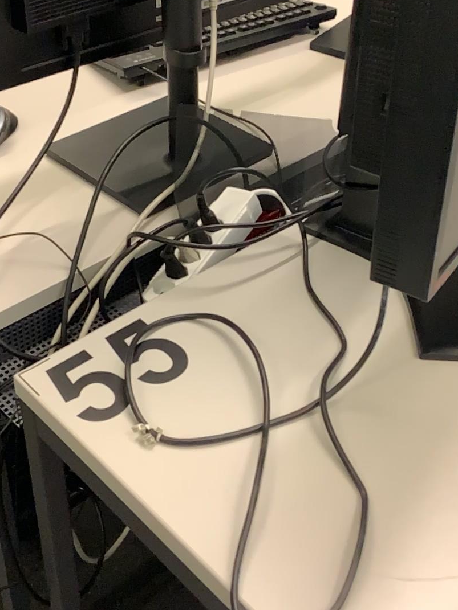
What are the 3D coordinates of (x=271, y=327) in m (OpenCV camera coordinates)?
(0.05, 0.02, 1.03)

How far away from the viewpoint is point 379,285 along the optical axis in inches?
40.0

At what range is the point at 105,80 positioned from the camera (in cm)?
147

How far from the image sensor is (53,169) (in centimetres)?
126

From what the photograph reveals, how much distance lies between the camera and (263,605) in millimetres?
767

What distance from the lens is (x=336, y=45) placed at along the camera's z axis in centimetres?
159

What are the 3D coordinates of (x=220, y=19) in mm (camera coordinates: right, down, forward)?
(-14, -491, 1530)

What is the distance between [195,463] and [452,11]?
470mm

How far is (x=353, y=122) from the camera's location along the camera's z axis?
0.79 m

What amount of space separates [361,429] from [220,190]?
0.43 meters

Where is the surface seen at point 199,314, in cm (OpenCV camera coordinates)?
(-3, 1, 104)

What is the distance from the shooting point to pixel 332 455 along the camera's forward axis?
0.89 meters

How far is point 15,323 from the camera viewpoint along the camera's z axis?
1067 millimetres

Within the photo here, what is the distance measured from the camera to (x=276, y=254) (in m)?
1.13
